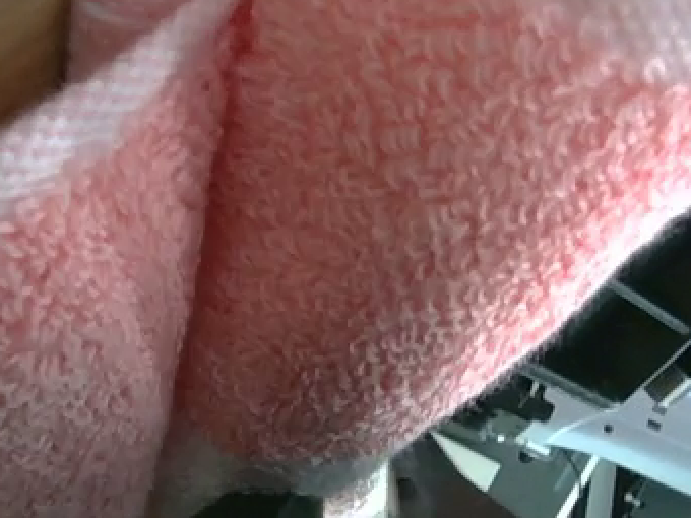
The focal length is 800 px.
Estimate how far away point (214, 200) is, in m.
0.08
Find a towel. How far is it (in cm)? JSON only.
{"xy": [383, 106], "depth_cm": 6.8}
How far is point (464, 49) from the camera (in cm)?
6.3
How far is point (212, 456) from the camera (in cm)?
10.3
